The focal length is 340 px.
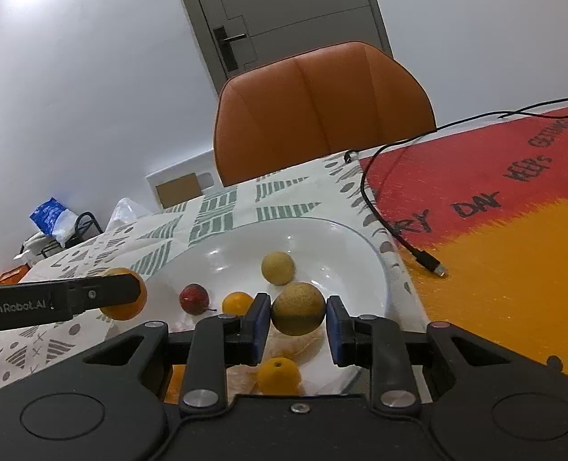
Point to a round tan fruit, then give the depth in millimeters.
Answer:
(298,308), 132 millimeters

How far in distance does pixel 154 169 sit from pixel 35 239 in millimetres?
950

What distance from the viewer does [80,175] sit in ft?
5.715

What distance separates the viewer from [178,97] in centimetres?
157.1

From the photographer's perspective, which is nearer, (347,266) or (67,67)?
(347,266)

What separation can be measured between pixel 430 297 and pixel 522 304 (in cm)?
6.8

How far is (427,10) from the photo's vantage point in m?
0.940

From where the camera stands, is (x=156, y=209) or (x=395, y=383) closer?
(x=395, y=383)

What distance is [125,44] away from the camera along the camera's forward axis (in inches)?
55.51

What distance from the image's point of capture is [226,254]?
0.975 feet

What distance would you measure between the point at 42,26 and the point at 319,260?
2.116 m

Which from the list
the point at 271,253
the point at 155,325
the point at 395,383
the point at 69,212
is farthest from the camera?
the point at 69,212

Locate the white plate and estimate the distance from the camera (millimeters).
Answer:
(363,248), 221 millimeters

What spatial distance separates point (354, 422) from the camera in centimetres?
5.1

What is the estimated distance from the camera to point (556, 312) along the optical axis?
16.0cm

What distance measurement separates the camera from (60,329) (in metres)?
0.314

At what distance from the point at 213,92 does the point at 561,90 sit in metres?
1.487

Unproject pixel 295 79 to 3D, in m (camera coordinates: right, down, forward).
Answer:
(0.024, -0.346, 0.718)

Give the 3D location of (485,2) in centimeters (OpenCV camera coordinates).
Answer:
(52.7, -60.2, 61.6)
